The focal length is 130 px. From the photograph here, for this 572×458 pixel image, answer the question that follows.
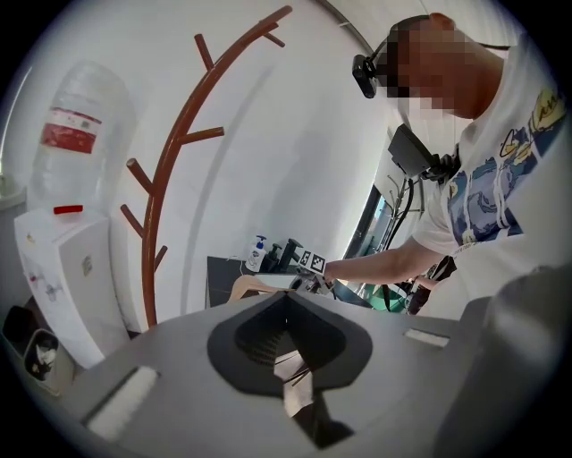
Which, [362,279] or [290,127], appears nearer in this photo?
[362,279]

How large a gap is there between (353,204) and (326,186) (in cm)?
34.9

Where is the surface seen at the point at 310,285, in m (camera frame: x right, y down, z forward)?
(0.082, 0.192, 0.419)

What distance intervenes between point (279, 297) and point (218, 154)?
0.57 metres

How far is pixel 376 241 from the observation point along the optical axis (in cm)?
201.8

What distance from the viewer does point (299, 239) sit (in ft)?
2.67

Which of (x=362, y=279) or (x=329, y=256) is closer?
(x=362, y=279)

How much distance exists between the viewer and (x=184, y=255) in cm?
51.5

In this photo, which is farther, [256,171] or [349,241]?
[349,241]

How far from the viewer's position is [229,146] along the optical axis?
47.7 centimetres

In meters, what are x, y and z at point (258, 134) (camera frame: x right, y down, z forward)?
(-0.117, -0.404, 0.515)

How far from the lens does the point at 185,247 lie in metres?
0.51

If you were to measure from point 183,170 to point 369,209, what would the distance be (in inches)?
77.03

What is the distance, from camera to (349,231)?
3.523 ft

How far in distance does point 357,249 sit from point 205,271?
184.9 centimetres

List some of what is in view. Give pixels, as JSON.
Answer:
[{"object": "water dispenser", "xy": [76, 223]}]

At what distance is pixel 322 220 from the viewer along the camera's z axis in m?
0.86

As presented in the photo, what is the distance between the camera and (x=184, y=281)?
0.54m
